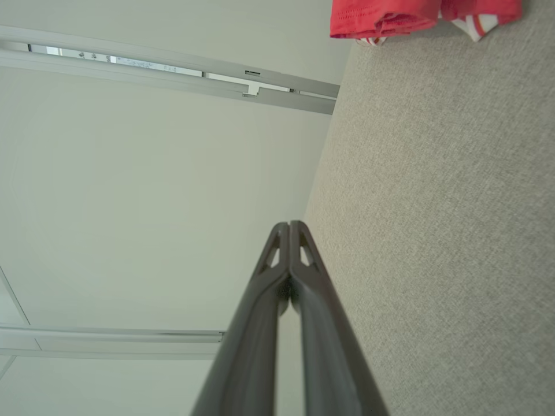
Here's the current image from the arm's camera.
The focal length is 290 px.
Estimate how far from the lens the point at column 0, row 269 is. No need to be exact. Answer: 96 cm
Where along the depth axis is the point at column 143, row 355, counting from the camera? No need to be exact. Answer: 128 cm
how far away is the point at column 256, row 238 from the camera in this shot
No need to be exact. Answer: 96 cm
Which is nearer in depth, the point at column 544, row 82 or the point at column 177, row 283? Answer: The point at column 544, row 82
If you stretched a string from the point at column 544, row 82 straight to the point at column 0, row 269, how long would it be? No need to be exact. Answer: 139 cm
